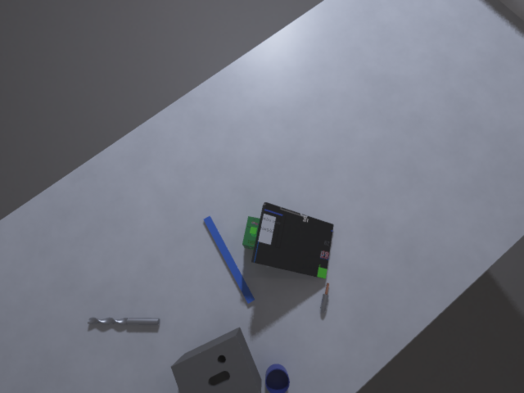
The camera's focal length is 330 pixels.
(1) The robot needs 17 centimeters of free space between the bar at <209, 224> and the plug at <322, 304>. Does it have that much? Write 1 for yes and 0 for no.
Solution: 0
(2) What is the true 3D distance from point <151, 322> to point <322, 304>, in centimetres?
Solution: 27
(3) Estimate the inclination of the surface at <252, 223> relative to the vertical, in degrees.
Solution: 90
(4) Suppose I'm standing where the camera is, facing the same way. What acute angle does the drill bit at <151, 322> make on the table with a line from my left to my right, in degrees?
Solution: 1
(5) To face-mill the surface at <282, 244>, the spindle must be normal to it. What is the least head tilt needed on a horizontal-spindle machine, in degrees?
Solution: 60
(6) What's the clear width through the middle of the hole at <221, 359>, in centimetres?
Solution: 1
